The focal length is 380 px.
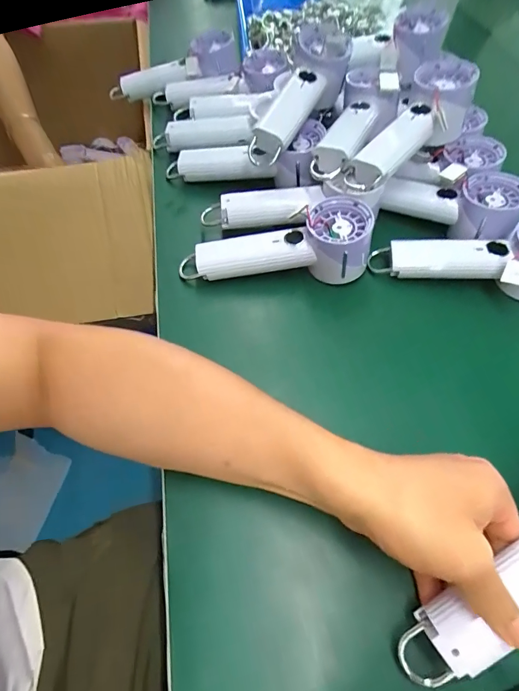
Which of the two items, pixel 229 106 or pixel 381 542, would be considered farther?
pixel 229 106

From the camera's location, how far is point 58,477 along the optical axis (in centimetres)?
105.0

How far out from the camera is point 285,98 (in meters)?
0.410

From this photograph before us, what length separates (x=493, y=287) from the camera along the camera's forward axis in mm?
398

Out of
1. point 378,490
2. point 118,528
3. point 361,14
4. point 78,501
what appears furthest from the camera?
point 78,501

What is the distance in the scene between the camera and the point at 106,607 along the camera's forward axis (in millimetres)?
378

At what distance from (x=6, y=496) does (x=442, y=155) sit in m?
1.222

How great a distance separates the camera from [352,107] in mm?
425

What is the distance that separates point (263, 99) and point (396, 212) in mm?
212

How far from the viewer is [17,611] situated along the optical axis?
0.363m

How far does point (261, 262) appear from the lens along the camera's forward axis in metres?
0.381

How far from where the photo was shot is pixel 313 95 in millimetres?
434

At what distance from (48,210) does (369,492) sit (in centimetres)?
56.3

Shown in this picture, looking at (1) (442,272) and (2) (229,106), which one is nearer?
(1) (442,272)

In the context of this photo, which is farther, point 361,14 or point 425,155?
point 361,14

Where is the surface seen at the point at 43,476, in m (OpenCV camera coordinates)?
(-0.587, 0.357, 1.043)

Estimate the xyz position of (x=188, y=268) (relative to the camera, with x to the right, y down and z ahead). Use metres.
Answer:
(-0.077, -0.083, 0.412)

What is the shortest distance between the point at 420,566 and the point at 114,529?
1.109ft

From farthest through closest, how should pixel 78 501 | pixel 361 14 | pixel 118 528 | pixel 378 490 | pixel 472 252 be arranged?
pixel 78 501
pixel 361 14
pixel 118 528
pixel 472 252
pixel 378 490

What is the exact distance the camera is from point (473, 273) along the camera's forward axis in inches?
15.21

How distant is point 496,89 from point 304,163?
0.852 meters

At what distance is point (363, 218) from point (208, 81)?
315 millimetres

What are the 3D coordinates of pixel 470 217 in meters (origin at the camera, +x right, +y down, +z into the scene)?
(0.220, -0.134, 0.400)
